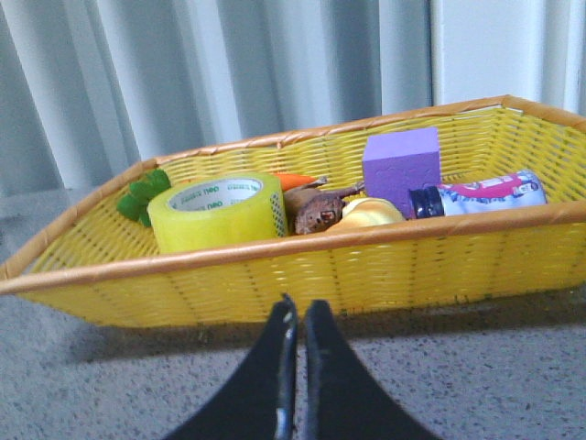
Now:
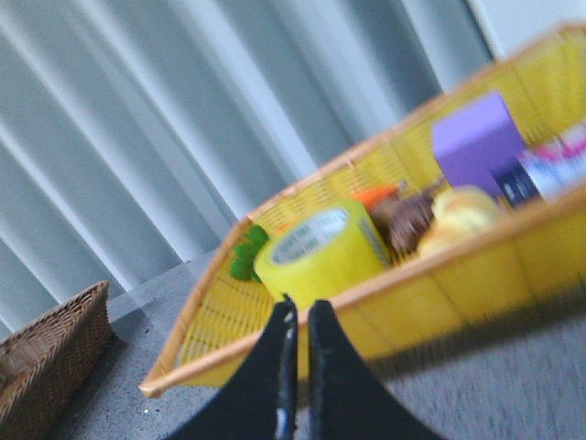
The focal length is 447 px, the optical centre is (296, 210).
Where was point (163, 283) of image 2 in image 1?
[33, 202]
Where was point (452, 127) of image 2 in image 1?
[386, 141]
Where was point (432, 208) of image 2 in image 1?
[343, 209]
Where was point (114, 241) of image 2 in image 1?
out of view
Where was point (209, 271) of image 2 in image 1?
[94, 195]
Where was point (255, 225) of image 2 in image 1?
[160, 170]
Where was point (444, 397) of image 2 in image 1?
hidden
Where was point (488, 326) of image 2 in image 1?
[360, 324]
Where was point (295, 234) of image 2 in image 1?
[201, 189]
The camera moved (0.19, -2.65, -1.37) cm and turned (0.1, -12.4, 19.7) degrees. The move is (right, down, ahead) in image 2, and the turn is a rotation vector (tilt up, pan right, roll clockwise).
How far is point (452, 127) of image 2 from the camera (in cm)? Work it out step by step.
Match in image 1: (386, 141)
Lens distortion: small
Without the rotation = (386, 141) rotated by (-0.1, 12.4, -19.7) degrees = (460, 92)
Shift in y = 92 - 127 = -35 px
Pixels from centre = 92 - 210 = -118 px
Depth = (focal length * move down - pixels from centre * move ahead) / shift = (447 * (-2.65) - (-118) * (-1.37)) / (-35) = (-1184.55 - 161.66) / (-35) = -1346.21 / (-35) = 38.5 cm
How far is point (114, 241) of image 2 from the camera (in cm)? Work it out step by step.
Match in image 1: out of view, so can't triangulate
Depth by eye ≈ 79.1 cm
